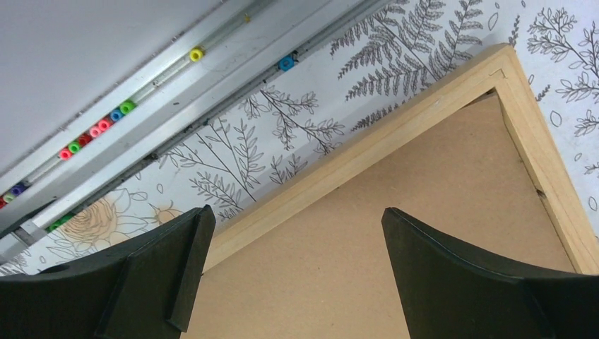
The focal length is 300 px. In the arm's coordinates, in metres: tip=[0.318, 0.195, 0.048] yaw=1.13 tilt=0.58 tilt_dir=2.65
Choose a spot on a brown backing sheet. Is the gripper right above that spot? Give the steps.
Brown backing sheet: pixel (304, 285)
Going straight down, the gripper lands at: (295, 188)
Gap right in the picture ≈ 0.006 m
Gap up in the picture ≈ -0.072 m
Picture right, in the arm's axes = (cos(yaw), sin(yaw)) = (cos(1.13), sin(1.13)) = (0.427, 0.904)
Picture up, in the arm's axes = (-sin(yaw), cos(yaw)) = (-0.904, 0.427)
Move = gap right * picture right + gap up * picture up = 0.006 * (0.427, 0.904) + (-0.072) * (-0.904, 0.427) = (0.068, -0.025) m
New position = tip + move = (0.318, 0.195) + (0.068, -0.025) = (0.386, 0.170) m
Length of the move = sqrt(0.068^2 + (-0.025)^2) = 0.072 m
Lined up (within 0.02 m)? 0.072 >= 0.02, so no
